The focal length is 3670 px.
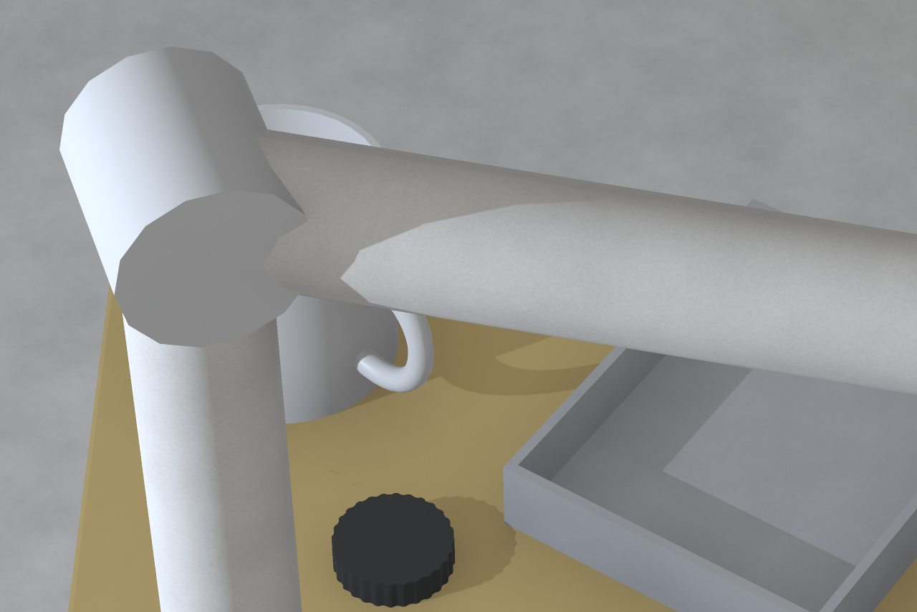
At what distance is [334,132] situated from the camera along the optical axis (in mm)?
1427

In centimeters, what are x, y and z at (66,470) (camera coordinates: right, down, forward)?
(-27.7, 11.7, 260.1)

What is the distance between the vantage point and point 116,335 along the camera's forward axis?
1461mm

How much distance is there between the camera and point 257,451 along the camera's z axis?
979mm

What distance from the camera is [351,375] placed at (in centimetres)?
142.0

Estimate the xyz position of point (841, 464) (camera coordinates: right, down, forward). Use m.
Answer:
(0.146, 0.060, 1.401)

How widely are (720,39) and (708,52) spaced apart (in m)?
0.02

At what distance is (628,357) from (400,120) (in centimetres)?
145.7

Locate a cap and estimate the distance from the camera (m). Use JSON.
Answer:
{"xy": [393, 550], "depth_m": 1.362}

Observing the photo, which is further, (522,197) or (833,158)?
(833,158)

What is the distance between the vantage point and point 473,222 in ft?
2.99

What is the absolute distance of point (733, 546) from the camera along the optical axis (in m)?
1.37

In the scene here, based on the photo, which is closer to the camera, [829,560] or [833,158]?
[829,560]

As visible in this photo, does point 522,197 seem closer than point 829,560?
Yes

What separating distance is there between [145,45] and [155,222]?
6.710 ft

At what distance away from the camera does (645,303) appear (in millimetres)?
912

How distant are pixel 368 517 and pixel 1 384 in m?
1.32

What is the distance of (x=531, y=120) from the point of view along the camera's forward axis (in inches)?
112.34
